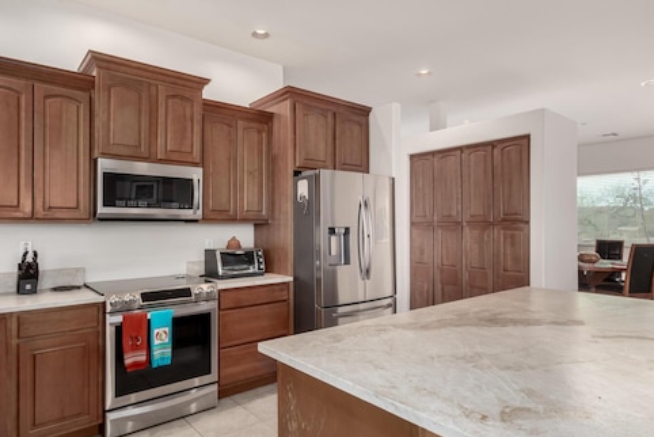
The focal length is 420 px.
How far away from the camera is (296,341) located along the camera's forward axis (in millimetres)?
1468

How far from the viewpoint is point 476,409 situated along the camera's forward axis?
961 mm

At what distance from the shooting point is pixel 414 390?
1.05 meters

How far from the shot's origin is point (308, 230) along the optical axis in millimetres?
3412

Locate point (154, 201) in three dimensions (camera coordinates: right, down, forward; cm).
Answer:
(-125, -13, 297)

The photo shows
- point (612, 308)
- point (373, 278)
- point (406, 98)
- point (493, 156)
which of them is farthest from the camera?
point (406, 98)

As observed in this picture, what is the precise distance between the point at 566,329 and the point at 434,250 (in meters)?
3.57

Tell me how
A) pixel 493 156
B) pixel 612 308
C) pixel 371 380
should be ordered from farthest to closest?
1. pixel 493 156
2. pixel 612 308
3. pixel 371 380

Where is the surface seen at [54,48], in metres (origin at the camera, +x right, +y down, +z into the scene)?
(-1.95, -1.22, 2.83)

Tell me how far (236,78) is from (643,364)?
11.7 feet

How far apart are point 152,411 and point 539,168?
3.89 m

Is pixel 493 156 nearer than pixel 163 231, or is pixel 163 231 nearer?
pixel 163 231

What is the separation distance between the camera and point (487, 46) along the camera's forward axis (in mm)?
3780

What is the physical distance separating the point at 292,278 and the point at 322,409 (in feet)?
7.45

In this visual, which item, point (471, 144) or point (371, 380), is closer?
point (371, 380)

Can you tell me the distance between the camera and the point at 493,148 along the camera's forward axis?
458 centimetres

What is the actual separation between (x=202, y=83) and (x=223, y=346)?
200 centimetres

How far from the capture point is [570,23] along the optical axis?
3330 mm

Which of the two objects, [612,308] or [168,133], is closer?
[612,308]

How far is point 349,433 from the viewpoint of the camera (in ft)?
3.91

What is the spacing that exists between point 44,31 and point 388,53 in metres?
2.83

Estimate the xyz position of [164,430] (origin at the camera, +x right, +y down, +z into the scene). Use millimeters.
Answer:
(-1036, 1344, 2706)

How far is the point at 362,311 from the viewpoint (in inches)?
144
